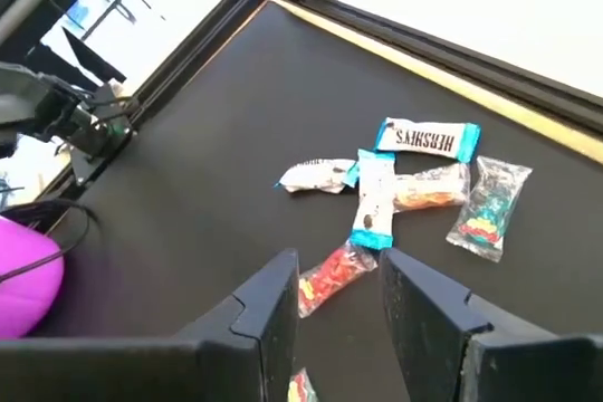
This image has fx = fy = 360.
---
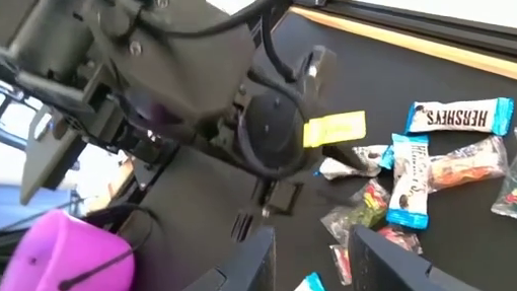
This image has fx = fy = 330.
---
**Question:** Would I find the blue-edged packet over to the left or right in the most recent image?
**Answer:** right

